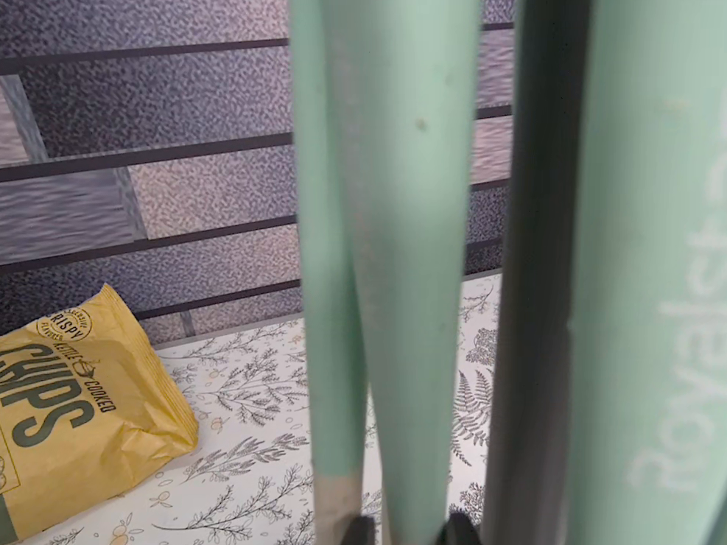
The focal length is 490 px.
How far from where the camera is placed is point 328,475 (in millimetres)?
89

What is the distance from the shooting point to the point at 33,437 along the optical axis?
1.320 ft

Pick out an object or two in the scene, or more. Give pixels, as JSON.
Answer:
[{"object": "mint utensil", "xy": [415, 200]}]

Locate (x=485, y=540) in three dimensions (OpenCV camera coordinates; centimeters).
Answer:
(2.9, 5.9, 11.7)

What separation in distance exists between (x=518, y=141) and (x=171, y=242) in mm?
552

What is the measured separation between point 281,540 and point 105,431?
165mm

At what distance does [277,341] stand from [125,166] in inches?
9.27

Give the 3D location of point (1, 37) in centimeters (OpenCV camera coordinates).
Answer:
(-31.0, -19.0, 44.8)

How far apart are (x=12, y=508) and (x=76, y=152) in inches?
11.71

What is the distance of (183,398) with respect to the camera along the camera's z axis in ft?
1.558

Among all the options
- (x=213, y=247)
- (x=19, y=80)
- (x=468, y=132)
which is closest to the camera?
(x=468, y=132)

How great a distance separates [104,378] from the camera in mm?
465

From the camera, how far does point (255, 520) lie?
1.346 ft

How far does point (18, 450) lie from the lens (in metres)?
0.394

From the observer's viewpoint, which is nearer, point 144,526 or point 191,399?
point 144,526

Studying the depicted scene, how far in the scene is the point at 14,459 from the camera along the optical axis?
390 millimetres

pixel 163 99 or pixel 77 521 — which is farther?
pixel 163 99

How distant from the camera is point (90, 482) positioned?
1.371ft
